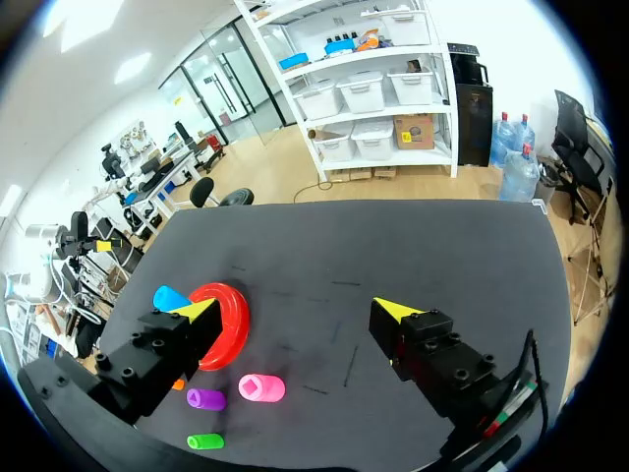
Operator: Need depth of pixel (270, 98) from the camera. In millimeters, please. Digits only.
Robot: 3168
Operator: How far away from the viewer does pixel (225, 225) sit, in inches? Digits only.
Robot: 20.9
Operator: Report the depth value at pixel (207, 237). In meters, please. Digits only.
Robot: 0.530
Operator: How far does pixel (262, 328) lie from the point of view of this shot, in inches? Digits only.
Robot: 11.6
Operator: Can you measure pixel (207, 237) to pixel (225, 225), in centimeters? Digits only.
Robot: 6.3
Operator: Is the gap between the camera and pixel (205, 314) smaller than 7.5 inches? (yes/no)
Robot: Yes.
